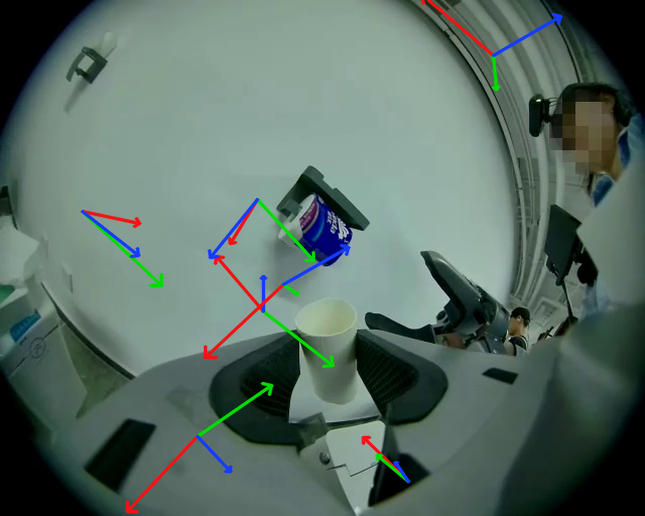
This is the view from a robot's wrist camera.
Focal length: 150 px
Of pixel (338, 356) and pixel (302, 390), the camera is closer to pixel (338, 356).
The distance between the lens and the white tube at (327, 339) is 3 inches.
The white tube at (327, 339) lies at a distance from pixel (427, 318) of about 33 inches.
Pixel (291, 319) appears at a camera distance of 16 inches.
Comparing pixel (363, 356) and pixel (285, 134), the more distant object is pixel (285, 134).
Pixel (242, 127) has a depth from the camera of 10 inches.
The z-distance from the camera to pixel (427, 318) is 26 inches.
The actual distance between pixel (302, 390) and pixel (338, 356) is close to 25 inches.
